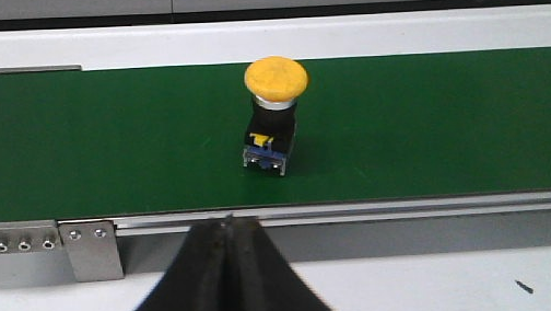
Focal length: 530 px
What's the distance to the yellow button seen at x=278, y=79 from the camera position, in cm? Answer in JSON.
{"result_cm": 33}
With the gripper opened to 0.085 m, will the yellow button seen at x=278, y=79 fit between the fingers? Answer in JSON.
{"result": true}
